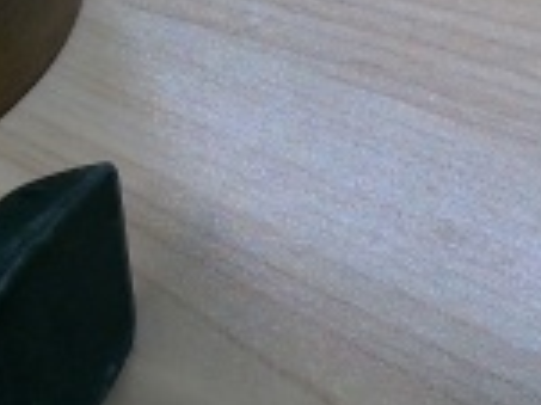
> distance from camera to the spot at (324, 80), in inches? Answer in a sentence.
The distance between the lens and the spot at (324, 80) is 4.6 inches.
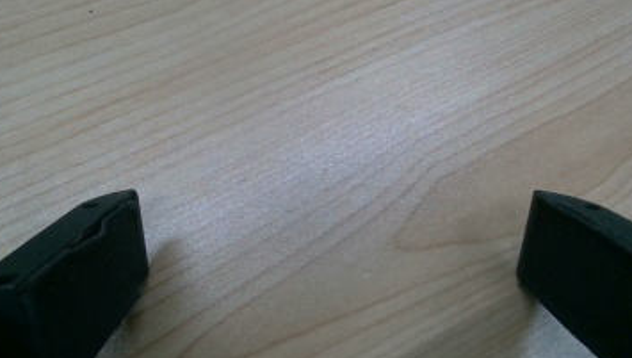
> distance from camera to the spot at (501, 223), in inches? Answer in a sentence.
The distance between the lens and the spot at (501, 223) is 4.1 inches.
